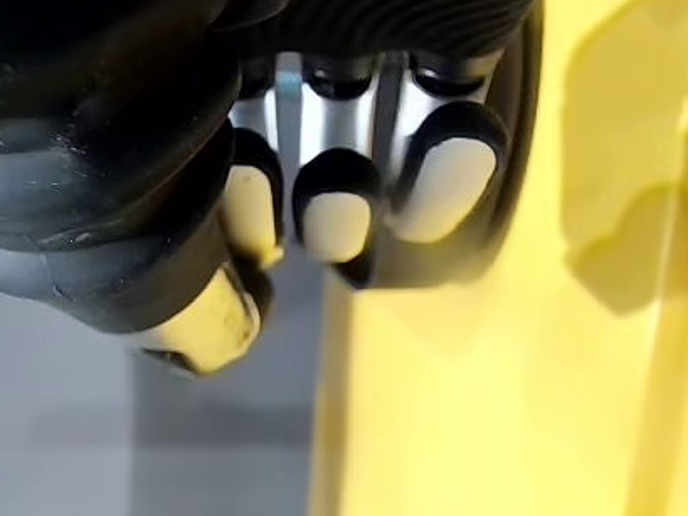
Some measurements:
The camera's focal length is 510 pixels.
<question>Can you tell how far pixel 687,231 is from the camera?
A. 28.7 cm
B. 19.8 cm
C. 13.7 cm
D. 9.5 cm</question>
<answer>C</answer>
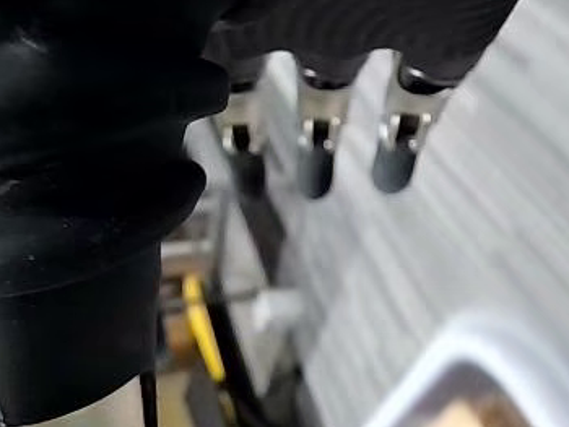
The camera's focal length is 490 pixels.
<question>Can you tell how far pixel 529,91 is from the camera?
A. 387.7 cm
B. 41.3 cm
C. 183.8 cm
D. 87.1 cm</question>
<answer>D</answer>
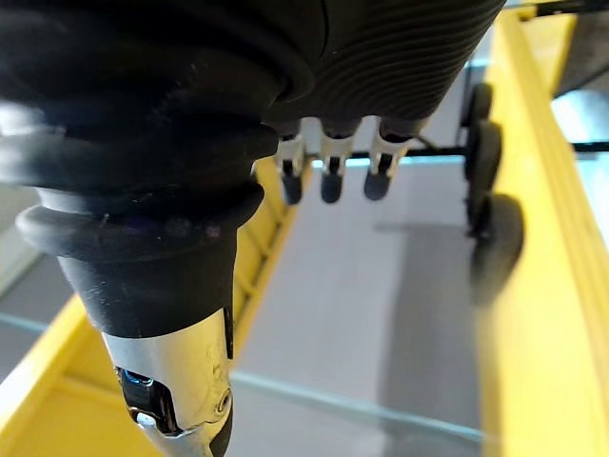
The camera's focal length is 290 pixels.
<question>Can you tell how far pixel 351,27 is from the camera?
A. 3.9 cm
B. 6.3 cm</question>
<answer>B</answer>
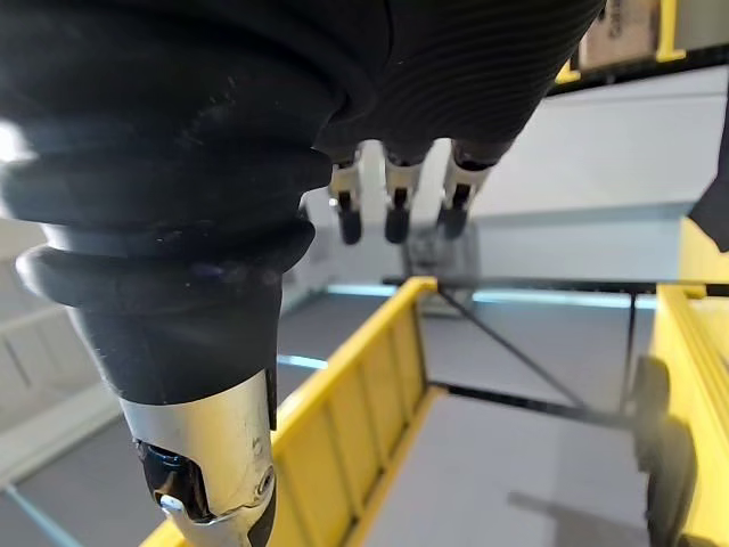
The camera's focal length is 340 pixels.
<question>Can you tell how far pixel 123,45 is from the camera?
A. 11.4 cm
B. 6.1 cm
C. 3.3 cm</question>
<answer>C</answer>
